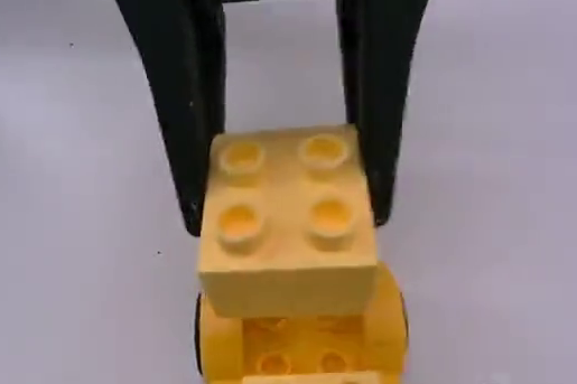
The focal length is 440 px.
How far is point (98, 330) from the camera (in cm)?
15.5
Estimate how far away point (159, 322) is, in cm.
15.6
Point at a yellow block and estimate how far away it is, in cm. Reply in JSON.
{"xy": [287, 246], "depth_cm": 8.2}
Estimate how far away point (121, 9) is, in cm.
8.0
